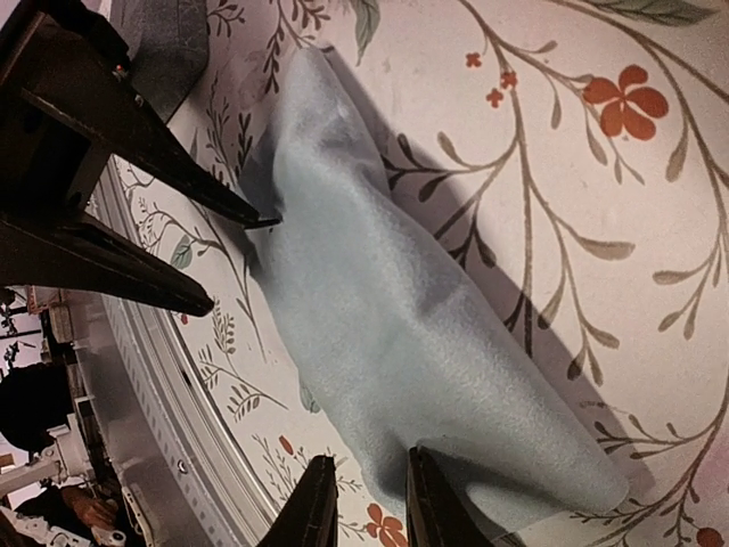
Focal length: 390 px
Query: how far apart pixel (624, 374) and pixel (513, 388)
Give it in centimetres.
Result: 2 centimetres.
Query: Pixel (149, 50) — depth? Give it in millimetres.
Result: 123 millimetres.
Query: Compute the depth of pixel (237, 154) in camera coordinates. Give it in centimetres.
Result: 13 centimetres.
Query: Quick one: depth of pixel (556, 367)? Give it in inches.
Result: 3 inches.
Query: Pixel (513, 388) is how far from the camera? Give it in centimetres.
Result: 7 centimetres.
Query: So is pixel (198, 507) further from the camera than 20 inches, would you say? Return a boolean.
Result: False
